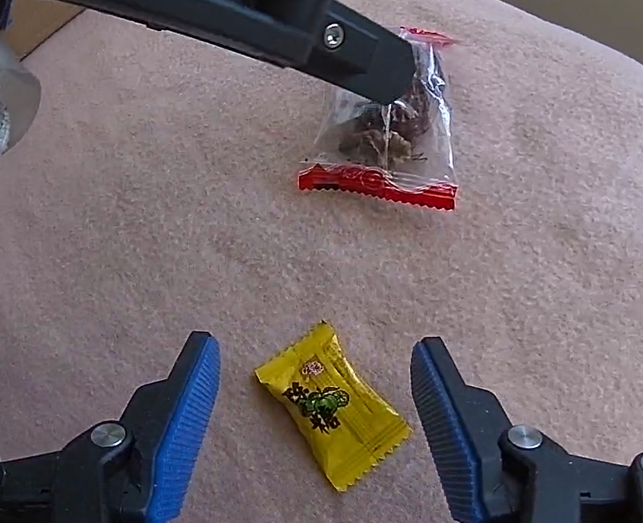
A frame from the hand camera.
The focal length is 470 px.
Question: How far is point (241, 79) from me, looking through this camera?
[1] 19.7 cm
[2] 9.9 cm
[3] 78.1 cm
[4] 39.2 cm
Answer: 1

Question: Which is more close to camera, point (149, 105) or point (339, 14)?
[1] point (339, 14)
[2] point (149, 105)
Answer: 1

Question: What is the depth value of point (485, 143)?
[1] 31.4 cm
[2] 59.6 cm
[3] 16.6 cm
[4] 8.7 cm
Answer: 3

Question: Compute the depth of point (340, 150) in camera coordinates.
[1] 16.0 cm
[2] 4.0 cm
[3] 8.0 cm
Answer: 1

